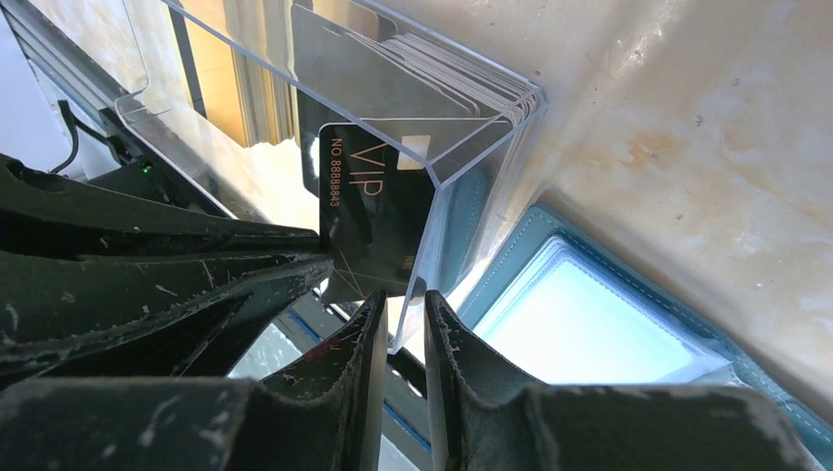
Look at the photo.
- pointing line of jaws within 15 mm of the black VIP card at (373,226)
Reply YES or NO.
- NO
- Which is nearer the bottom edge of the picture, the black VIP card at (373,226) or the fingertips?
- the fingertips
